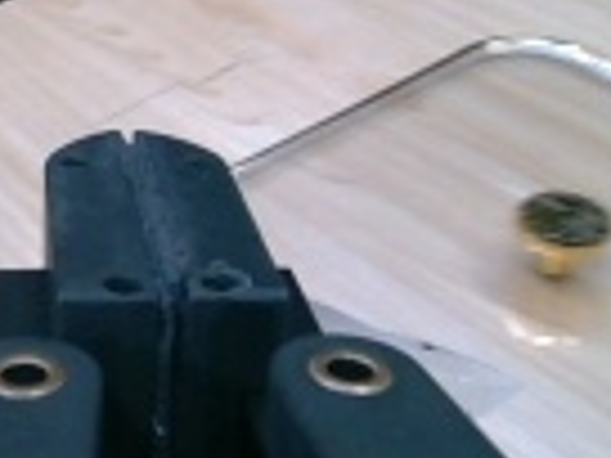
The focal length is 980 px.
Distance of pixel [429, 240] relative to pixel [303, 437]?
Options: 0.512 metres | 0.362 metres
0.362 metres
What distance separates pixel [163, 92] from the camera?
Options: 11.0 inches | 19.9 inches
19.9 inches
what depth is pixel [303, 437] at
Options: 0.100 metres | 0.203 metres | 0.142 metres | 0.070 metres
0.070 metres
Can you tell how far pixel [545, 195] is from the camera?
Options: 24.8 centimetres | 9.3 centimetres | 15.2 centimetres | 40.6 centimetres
40.6 centimetres
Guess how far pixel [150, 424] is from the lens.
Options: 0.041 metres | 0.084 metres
0.084 metres
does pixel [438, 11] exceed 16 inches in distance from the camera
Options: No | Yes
Yes
